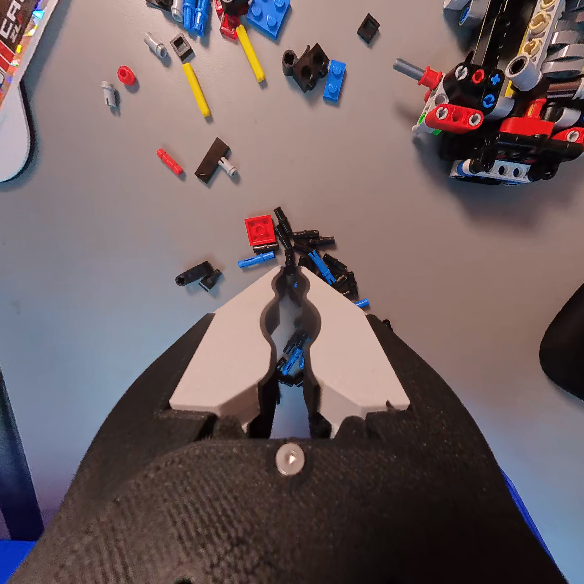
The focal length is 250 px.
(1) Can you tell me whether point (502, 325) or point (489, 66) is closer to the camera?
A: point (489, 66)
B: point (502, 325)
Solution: A
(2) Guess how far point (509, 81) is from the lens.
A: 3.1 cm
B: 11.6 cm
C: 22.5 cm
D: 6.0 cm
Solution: B
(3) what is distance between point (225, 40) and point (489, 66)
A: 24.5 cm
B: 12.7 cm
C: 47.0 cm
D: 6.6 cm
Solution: B
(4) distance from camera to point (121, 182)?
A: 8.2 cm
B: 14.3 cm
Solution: B
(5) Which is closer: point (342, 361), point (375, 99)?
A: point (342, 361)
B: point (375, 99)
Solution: A
